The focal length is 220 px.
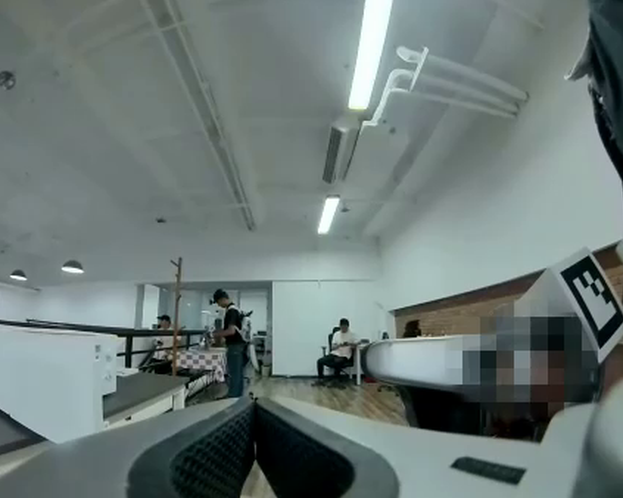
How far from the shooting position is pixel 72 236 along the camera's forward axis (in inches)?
137.30

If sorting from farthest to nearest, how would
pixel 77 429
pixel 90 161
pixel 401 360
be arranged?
pixel 90 161 → pixel 77 429 → pixel 401 360

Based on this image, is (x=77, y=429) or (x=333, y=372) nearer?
(x=77, y=429)

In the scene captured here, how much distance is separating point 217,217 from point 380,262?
386.1 cm

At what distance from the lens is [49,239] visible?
3.06m

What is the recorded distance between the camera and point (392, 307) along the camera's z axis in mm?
4636

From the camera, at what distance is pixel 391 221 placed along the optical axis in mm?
4816

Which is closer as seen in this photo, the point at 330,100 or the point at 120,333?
the point at 120,333

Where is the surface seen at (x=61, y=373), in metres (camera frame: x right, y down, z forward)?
(-0.430, 0.204, 0.192)

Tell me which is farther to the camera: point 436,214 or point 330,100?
point 436,214

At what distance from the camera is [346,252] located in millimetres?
5322

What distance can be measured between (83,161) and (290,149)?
10.603 feet

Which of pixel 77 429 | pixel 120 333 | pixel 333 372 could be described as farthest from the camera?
pixel 333 372

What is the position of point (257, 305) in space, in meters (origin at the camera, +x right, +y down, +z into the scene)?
(-1.301, 1.375, 5.205)

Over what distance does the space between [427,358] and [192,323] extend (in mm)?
5959

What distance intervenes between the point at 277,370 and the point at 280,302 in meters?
1.49

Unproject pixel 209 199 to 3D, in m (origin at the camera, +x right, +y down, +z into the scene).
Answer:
(-1.929, -1.031, 4.093)

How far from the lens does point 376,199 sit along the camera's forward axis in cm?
401.9

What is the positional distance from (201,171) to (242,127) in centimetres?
114.9

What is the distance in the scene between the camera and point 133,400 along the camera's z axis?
1.790ft

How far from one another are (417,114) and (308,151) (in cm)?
148.3

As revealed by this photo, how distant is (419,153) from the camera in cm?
293.3

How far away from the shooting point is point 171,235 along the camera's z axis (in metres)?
4.71
